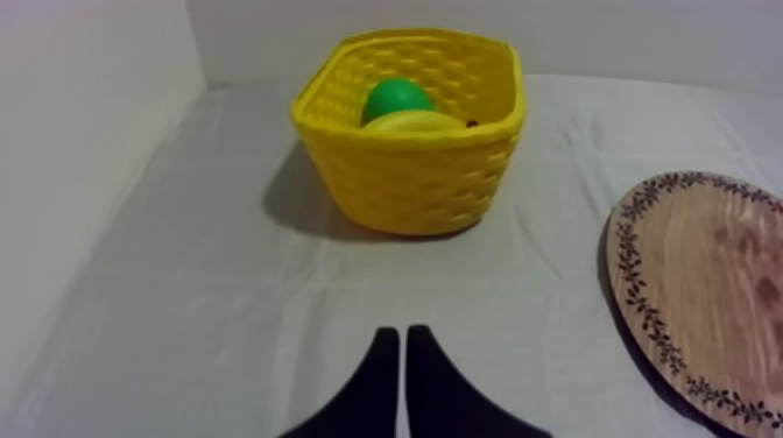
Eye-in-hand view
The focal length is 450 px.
Tell me the distance between the green round fruit at column 397, row 94 and the banana at column 420, row 120. (Unit: centimetres) Use a full sentence.
The banana at column 420, row 120 lies at a distance from the green round fruit at column 397, row 94 of about 5.2 centimeters.
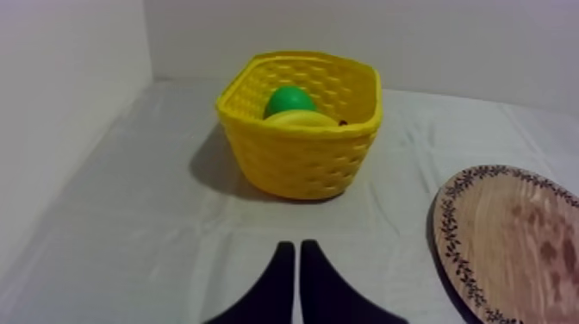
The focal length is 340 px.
Tell me the distance between the yellow basket at column 298, row 160 and the green round fruit at column 290, row 98. (Unit: centimetres) Use a full sentence.
The green round fruit at column 290, row 98 lies at a distance from the yellow basket at column 298, row 160 of about 16.5 centimeters.
